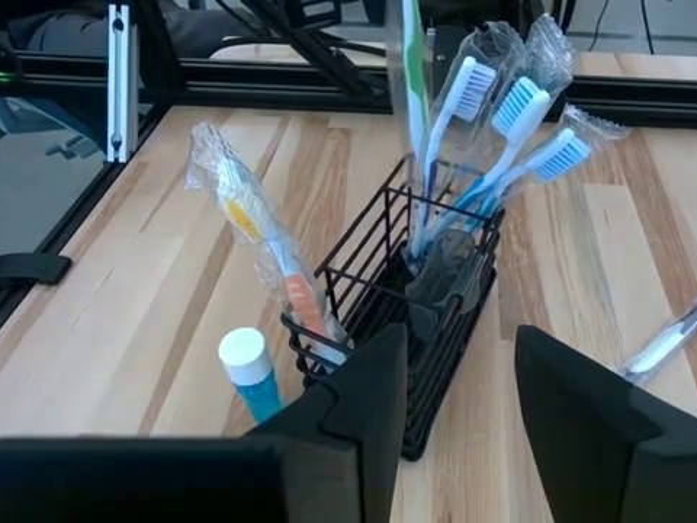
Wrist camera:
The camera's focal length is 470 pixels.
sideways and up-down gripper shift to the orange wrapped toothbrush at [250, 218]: 6.9 centimetres to the left, then 1.2 centimetres up.
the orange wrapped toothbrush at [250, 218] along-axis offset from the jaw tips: 6.4 centimetres.
